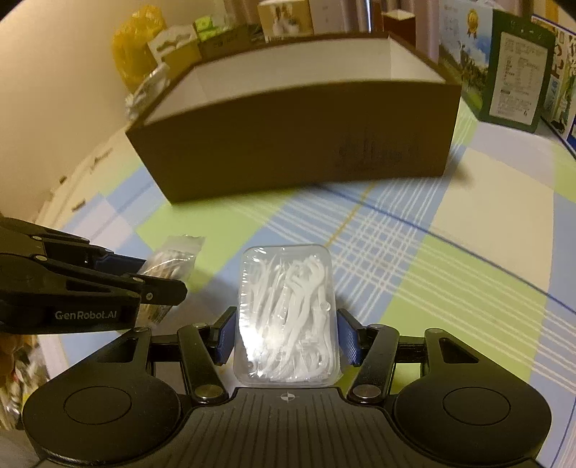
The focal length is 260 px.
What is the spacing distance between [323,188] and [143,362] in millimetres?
263

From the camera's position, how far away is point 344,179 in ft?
0.940

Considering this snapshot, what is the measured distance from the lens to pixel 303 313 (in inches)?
5.15

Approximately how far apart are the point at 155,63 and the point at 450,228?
1.561 m

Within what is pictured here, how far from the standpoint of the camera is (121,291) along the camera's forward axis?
113mm

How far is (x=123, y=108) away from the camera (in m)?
1.314

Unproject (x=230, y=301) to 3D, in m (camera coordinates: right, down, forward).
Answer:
(-0.050, 0.046, 0.232)

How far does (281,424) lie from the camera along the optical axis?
48 millimetres

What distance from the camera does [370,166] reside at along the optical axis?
0.268 m

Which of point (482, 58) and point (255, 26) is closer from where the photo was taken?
point (482, 58)

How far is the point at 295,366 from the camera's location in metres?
0.116

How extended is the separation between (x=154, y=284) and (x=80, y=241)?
8.5 centimetres

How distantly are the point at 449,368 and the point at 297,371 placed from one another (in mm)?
72

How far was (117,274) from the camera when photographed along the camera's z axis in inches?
6.81

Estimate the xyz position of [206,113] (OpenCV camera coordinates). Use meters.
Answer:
(-0.075, -0.127, 0.221)

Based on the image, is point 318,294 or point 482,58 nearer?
point 318,294

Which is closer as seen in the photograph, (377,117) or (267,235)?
(377,117)

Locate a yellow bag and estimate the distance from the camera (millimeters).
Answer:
(136, 54), 1011 millimeters
